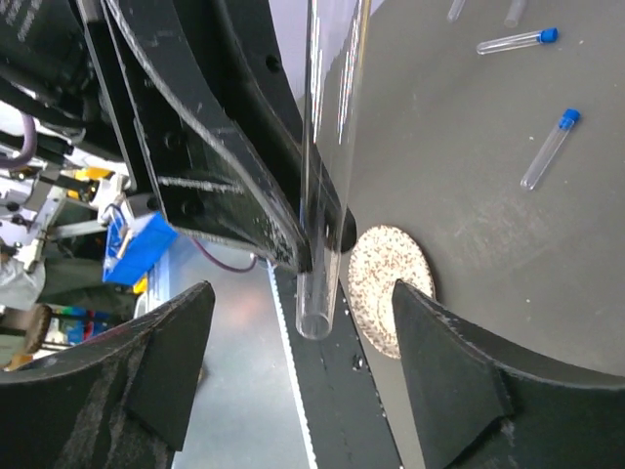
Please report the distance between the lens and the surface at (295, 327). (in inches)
22.1 in
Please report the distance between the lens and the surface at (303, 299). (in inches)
5.6 in
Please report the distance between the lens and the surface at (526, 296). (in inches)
13.9 in
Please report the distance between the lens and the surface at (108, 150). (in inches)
10.6 in
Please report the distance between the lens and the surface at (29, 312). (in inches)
106.4 in
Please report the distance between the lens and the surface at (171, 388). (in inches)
4.1 in
